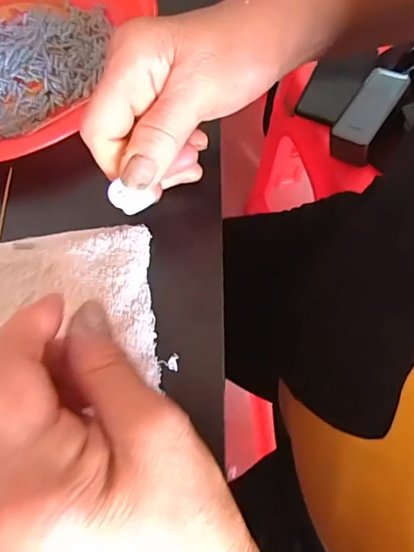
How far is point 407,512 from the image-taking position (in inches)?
8.38

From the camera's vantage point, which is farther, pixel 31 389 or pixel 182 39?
pixel 182 39

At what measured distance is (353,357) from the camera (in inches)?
14.89

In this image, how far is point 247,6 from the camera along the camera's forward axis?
8.43 inches

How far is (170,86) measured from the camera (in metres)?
0.209

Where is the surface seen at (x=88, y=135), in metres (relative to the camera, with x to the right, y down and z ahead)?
(-0.058, -0.069, 0.223)

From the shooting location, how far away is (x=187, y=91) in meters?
0.207

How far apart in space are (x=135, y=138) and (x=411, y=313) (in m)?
0.263

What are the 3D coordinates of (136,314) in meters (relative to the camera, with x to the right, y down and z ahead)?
(-0.036, 0.018, 0.245)

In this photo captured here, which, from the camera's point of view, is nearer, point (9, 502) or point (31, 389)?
point (9, 502)

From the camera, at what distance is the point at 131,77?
208mm

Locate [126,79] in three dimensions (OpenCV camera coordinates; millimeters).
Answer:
(-37, -92, 208)

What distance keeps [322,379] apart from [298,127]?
46.9 cm

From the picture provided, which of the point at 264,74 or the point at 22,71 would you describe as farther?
the point at 22,71

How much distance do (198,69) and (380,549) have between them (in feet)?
0.796

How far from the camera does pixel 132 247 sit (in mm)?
262

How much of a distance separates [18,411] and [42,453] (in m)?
0.016

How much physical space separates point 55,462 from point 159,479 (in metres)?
0.032

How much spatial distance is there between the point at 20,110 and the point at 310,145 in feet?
1.612

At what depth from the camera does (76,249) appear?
0.854 ft

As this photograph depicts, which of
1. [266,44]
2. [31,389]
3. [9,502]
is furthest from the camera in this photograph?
[266,44]

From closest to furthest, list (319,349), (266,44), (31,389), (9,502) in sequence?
(9,502) → (31,389) → (266,44) → (319,349)

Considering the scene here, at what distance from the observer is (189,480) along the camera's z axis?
15.7 centimetres
